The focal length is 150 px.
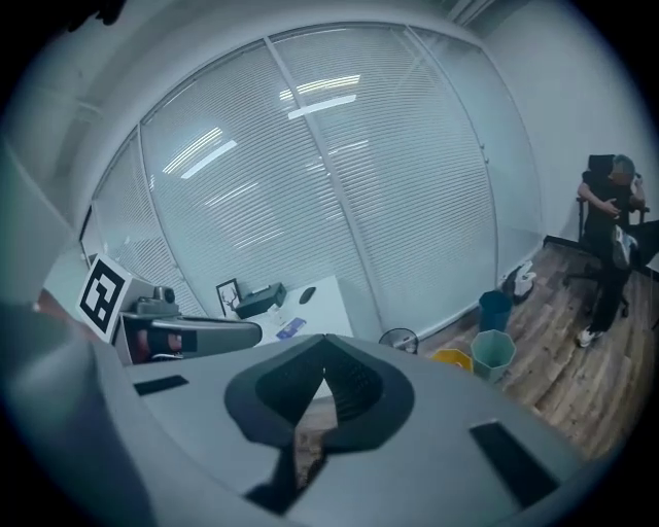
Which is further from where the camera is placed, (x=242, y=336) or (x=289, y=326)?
(x=289, y=326)

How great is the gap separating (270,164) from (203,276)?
0.749 metres

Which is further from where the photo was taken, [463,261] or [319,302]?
[463,261]

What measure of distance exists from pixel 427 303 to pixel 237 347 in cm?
111.4

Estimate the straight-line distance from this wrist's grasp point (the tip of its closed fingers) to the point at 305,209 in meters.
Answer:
0.712

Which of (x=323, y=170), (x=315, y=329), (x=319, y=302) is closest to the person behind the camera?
(x=315, y=329)

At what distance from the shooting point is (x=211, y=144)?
0.600 meters

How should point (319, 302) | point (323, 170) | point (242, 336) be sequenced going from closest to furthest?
point (242, 336), point (319, 302), point (323, 170)

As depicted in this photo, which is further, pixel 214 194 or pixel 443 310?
pixel 443 310

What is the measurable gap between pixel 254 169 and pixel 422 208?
90.6 cm

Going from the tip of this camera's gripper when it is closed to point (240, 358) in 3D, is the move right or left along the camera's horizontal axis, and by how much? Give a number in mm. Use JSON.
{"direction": "left", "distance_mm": 35}

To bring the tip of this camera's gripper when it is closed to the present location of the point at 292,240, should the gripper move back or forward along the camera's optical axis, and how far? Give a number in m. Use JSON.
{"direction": "forward", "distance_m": 0.667}

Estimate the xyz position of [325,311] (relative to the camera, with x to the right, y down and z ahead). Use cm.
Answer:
(-1.3, 17.7, 53.5)

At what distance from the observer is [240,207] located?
2.335ft

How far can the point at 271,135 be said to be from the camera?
0.624 metres

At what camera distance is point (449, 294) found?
3.036 ft

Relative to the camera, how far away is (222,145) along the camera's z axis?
0.612 m

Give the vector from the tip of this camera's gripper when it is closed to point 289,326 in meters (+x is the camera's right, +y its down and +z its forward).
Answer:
(-0.127, 0.170, 0.391)

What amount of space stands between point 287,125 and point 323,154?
0.830 feet

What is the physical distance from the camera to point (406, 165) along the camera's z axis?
2.286 ft

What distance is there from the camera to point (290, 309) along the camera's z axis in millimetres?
636

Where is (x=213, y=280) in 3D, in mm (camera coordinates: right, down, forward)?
(-688, 115, 799)

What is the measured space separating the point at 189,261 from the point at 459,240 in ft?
5.539

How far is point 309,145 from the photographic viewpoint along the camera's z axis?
2.146 feet

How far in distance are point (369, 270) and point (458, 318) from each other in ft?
2.972

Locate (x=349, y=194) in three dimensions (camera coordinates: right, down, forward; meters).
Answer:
(0.098, -0.329, 0.724)

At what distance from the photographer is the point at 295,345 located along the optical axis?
0.085 meters
